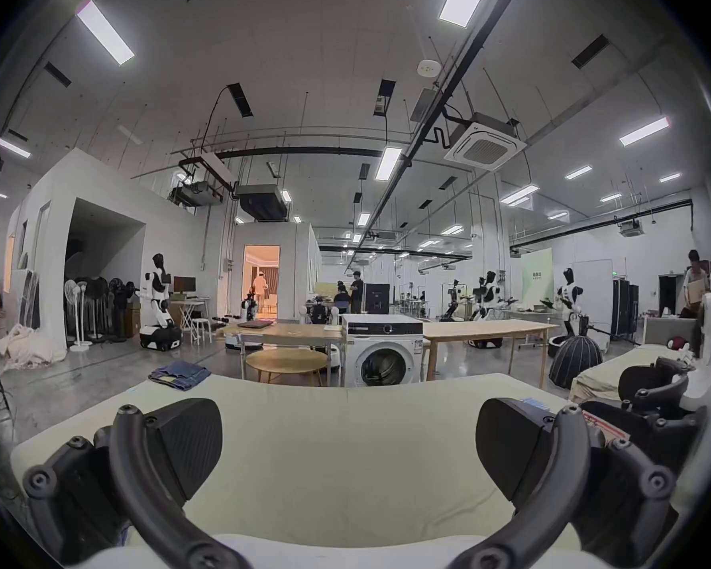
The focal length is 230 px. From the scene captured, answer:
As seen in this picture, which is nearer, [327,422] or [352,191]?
[327,422]

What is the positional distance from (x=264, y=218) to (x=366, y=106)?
4.01m

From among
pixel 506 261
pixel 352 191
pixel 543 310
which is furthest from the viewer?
pixel 352 191

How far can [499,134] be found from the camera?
2.31 m

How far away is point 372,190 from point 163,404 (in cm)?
905.4

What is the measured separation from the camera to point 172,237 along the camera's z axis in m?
4.13

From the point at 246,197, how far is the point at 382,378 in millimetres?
5128

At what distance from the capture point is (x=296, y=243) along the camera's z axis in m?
6.33

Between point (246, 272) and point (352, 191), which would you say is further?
point (352, 191)

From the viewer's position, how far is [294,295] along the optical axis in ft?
20.55

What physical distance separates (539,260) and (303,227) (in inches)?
246.66

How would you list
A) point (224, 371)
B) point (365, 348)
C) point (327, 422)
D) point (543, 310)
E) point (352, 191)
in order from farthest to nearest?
1. point (352, 191)
2. point (543, 310)
3. point (224, 371)
4. point (365, 348)
5. point (327, 422)

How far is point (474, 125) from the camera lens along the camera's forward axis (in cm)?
228.1

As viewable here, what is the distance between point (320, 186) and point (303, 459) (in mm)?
8845

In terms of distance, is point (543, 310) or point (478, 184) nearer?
point (543, 310)

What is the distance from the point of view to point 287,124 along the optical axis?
462.5cm

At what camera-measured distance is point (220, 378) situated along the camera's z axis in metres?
0.97

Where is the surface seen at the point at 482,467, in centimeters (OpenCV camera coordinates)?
(35.5, 49.8, 42.3)

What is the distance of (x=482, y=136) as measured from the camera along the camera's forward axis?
2450 millimetres

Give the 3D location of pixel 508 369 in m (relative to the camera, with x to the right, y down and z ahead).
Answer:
(2.235, 1.216, 2.682)

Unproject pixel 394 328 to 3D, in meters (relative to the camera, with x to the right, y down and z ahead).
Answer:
(0.285, 0.316, 1.605)

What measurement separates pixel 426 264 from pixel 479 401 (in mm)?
8273

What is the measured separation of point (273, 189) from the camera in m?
4.80
